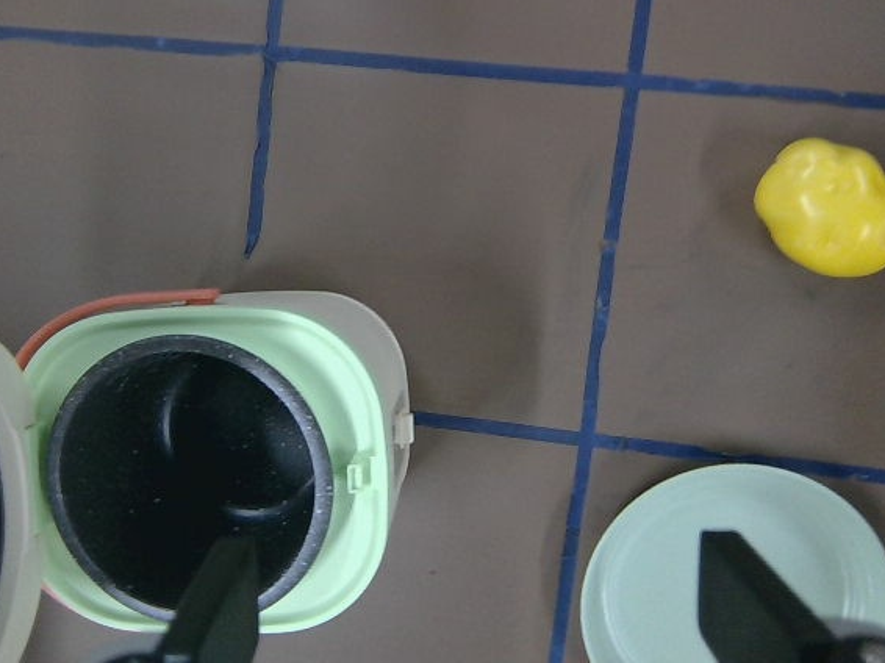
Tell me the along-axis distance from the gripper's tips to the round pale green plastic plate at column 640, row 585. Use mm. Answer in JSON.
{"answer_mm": 315}
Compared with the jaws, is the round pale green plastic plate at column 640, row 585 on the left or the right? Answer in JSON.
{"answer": "right"}
